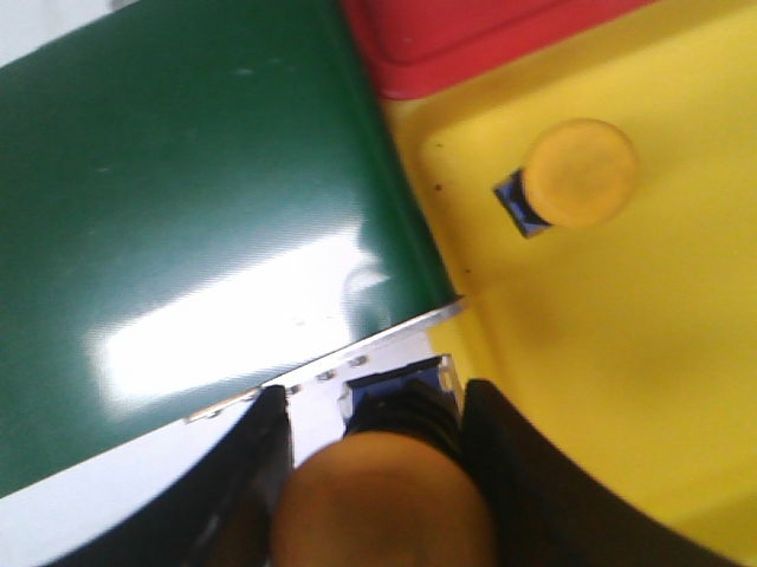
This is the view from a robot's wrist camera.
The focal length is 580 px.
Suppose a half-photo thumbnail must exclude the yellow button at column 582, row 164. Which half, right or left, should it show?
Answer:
left
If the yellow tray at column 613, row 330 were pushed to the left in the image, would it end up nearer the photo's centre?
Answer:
yes
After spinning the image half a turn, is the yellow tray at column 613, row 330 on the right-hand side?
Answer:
no
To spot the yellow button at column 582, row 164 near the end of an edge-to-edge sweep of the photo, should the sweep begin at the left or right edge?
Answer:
left
